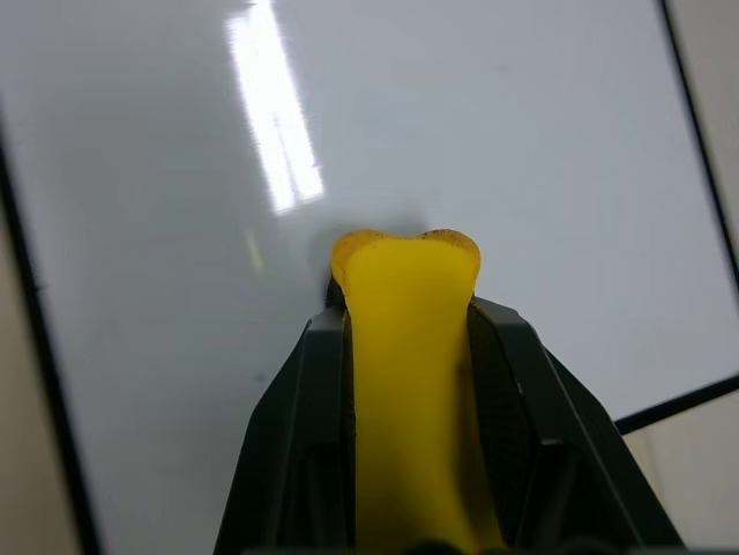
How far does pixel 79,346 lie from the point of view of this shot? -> Roughly 9.5 cm.
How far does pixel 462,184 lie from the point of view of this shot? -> Roughly 12.2 cm.
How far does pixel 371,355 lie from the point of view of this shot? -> Roughly 8.9 cm.
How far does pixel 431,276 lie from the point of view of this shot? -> Roughly 9.5 cm.
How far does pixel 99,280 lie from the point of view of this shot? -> Roughly 9.8 cm.
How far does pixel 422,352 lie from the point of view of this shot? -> Roughly 9.0 cm.
